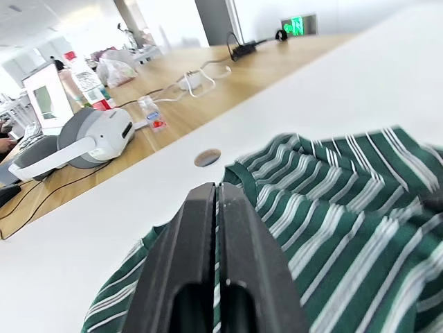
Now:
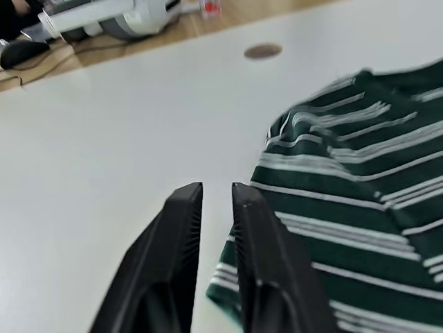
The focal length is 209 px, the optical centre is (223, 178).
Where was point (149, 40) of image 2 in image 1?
[114, 162]
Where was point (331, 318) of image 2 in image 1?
on the gripper
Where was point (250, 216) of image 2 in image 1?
on the gripper
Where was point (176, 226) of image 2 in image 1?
on the gripper
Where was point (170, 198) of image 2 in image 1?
on the gripper
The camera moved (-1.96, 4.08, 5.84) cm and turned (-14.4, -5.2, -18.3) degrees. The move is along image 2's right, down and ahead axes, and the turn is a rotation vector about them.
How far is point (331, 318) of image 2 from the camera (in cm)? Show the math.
In image 1: it moves with the camera, so can't triangulate
Estimated depth ~ 4.7 cm
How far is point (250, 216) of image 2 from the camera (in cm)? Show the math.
In image 1: it moves with the camera, so can't triangulate
Estimated depth ~ 6.6 cm
